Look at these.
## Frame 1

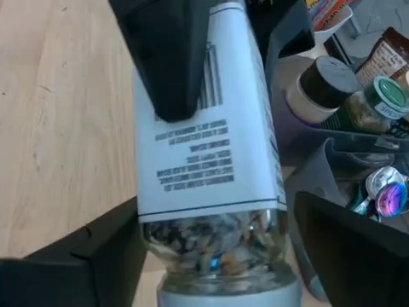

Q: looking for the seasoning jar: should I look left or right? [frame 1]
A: Right.
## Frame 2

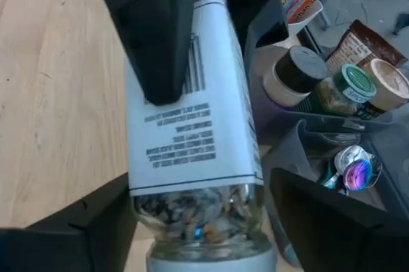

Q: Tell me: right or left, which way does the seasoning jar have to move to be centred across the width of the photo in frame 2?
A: Left.
